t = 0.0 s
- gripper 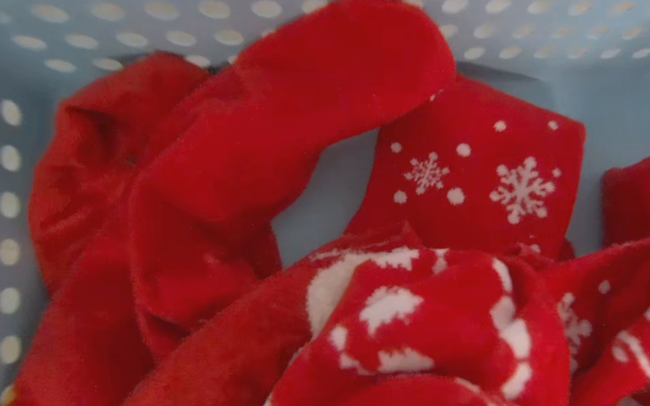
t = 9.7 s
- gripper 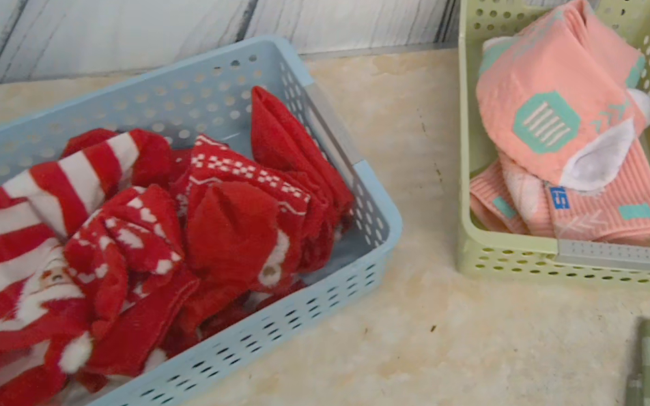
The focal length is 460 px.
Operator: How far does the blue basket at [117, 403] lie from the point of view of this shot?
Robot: 28.4 cm
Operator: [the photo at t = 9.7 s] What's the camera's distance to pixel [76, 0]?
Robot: 47.0 cm
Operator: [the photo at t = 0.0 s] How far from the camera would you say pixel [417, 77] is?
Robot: 14.6 cm
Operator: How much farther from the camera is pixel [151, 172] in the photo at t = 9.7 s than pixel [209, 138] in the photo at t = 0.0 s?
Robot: 22.9 cm
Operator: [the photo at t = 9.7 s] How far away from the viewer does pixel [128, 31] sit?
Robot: 49.7 cm
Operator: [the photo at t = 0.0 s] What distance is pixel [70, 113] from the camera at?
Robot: 16.7 cm
